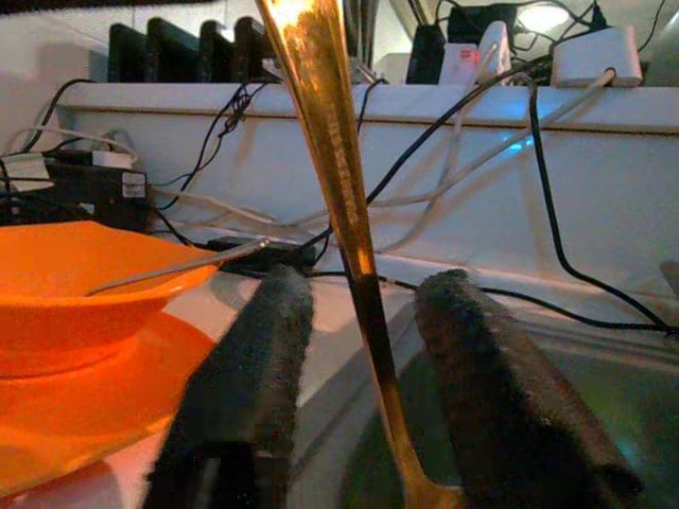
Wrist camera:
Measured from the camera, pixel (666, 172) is 42 cm away.
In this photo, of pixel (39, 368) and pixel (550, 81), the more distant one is pixel (550, 81).
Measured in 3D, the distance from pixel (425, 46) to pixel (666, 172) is 30 cm.
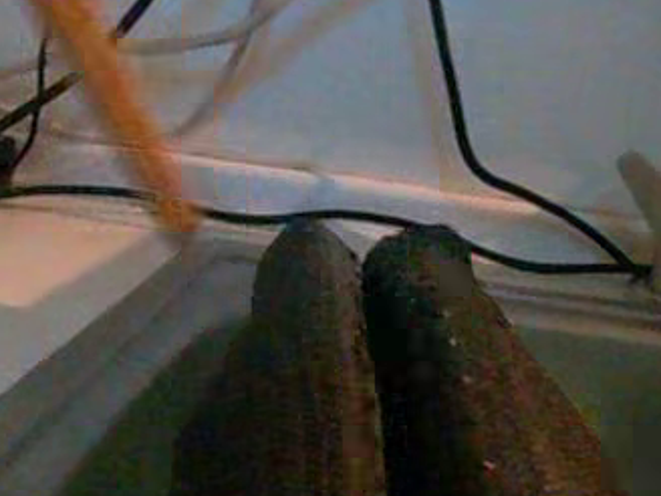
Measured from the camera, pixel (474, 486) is 6 cm away.
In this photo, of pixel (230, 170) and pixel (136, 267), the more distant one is pixel (230, 170).
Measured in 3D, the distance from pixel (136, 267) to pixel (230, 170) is 12 cm.
